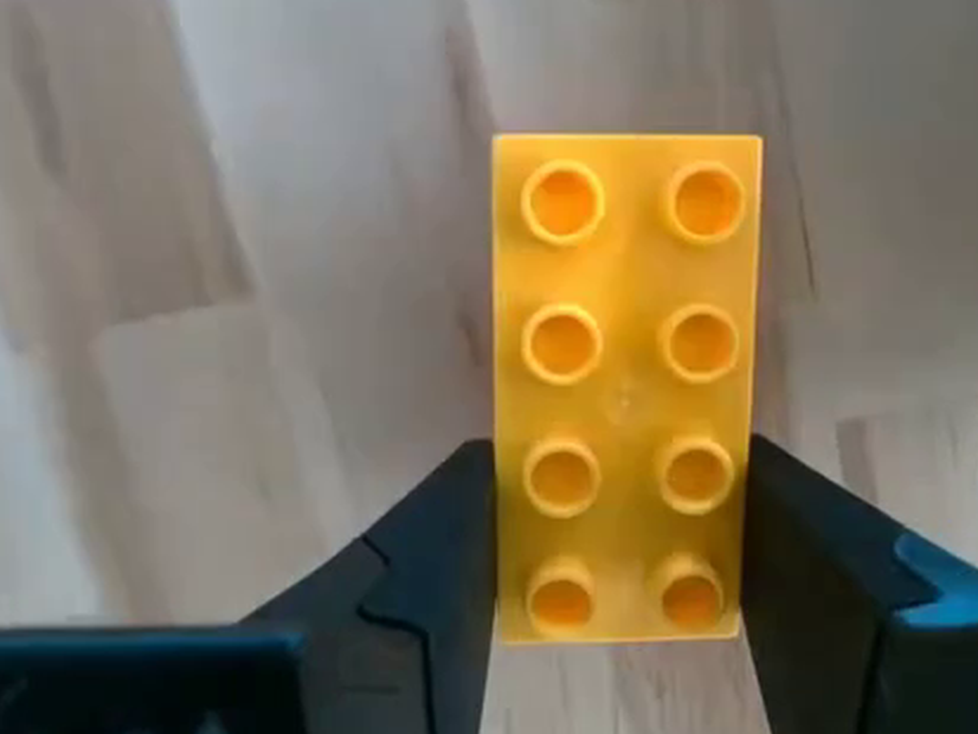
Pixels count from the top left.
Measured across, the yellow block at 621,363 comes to 3.0 centimeters.
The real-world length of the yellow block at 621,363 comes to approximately 6.0 centimeters.
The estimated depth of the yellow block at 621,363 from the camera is 8.8 centimeters.
